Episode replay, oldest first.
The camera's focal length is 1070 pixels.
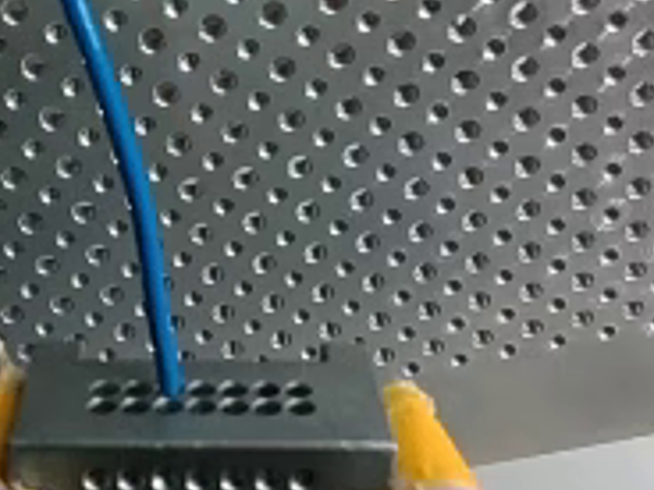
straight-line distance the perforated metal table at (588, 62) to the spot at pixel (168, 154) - 14.6 centimeters
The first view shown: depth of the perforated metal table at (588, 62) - 37.9 centimeters
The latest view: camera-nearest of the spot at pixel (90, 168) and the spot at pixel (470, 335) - The spot at pixel (90, 168)
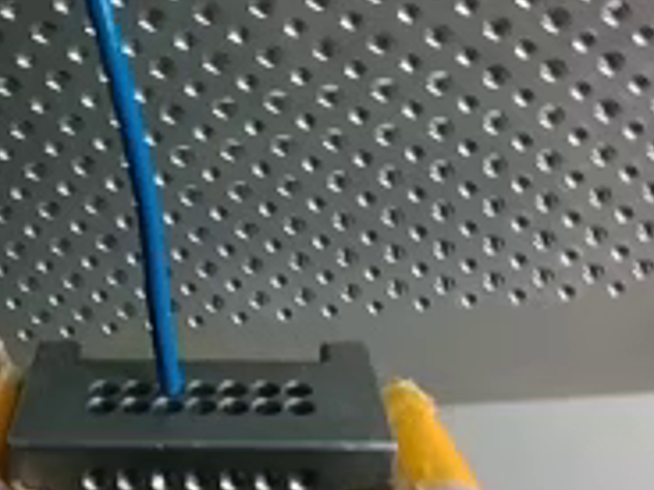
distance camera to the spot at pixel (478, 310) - 47.9 centimeters
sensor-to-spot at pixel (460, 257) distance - 45.8 centimeters
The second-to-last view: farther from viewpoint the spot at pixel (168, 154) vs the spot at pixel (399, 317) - The spot at pixel (399, 317)
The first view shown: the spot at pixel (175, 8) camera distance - 34.5 centimeters
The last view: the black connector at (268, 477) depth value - 12.5 centimeters
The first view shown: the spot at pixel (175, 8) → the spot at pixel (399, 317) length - 15.8 centimeters
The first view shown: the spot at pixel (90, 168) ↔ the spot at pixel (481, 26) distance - 14.1 centimeters
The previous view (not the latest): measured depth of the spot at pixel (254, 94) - 36.8 centimeters
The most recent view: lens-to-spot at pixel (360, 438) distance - 12.5 centimeters
